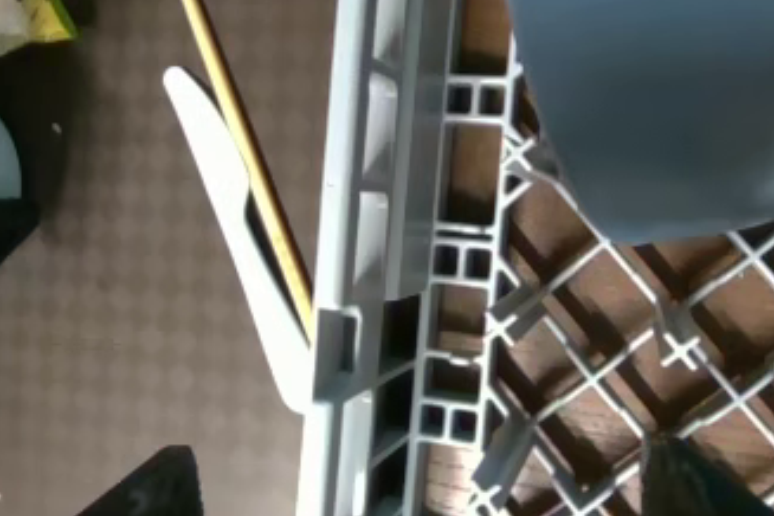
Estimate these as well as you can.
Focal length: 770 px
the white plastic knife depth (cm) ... 36
